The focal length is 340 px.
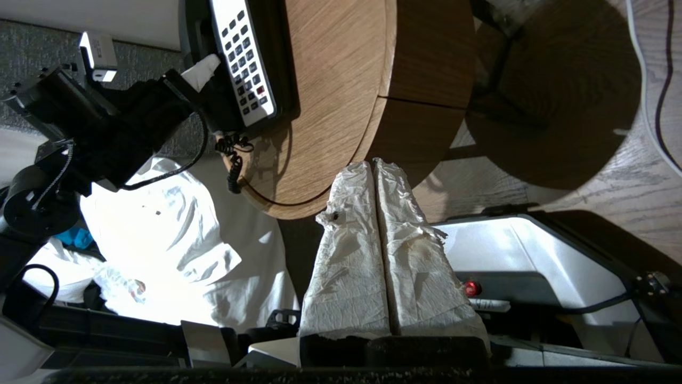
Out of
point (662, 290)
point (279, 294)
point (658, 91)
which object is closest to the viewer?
point (662, 290)

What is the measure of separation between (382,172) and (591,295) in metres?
0.566

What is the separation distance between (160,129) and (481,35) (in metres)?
0.847

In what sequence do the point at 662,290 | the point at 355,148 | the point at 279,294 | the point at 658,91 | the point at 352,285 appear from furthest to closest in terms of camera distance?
the point at 279,294
the point at 658,91
the point at 662,290
the point at 355,148
the point at 352,285

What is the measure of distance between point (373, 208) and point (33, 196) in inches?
16.28

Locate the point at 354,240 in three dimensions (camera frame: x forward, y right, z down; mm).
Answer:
(91, 3, 13)

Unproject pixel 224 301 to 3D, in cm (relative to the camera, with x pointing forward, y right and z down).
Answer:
(84.3, -28.8, 26.9)

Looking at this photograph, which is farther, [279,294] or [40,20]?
[279,294]

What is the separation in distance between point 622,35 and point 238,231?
946 mm

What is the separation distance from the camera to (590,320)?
1.678ft

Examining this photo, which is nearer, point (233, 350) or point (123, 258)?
point (233, 350)

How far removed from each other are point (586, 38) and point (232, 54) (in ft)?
2.450

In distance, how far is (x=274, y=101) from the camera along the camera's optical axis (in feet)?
1.294

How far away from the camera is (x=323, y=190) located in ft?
1.246

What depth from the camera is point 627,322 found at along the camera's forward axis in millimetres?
483

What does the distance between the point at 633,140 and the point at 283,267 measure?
847 mm

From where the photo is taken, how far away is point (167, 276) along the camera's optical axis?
82.8 centimetres

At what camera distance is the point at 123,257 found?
3.184ft

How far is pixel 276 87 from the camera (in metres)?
0.395

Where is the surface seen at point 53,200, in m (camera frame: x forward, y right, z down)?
(0.361, -0.306, 0.009)

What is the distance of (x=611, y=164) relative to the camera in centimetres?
70.7

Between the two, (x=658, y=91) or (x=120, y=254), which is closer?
(x=658, y=91)

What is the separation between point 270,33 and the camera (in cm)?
39.4
